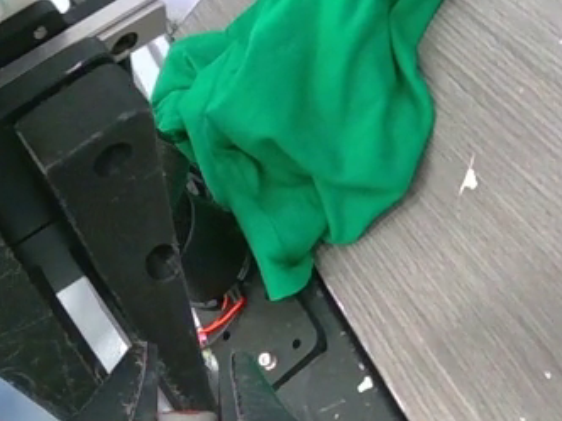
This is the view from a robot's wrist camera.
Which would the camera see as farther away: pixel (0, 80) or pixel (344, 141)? Pixel (344, 141).
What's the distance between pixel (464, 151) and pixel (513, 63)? 0.050 m.
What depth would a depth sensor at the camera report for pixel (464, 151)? 0.400 m.
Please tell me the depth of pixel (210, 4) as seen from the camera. 0.595 m.
